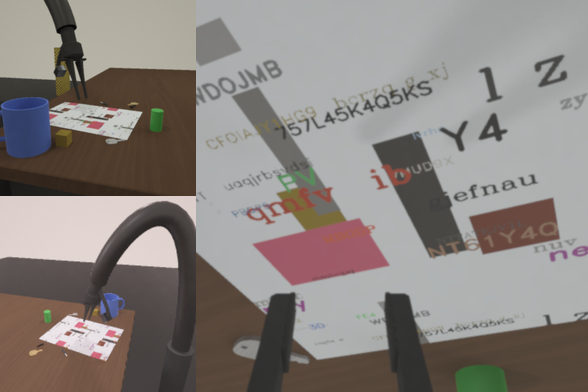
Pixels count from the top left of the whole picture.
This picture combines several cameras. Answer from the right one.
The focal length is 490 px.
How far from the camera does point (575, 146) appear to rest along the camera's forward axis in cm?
16.5

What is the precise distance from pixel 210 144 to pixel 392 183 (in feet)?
0.209

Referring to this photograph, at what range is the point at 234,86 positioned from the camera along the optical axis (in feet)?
0.464

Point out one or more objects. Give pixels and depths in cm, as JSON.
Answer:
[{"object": "key", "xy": [251, 348], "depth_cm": 27.1}]

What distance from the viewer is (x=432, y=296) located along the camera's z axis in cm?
23.7

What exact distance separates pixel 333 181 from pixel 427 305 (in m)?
0.098

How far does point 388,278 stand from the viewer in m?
0.224

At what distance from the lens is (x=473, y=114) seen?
0.154m

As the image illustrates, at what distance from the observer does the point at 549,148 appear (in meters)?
0.166

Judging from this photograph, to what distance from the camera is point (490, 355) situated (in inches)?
11.39

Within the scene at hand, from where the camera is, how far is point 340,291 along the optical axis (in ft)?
0.759

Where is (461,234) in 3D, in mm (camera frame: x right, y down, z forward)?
(27, 15, 200)

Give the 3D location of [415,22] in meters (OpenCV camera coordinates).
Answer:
(0.006, -0.045, 0.129)

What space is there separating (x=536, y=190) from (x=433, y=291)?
0.077 meters
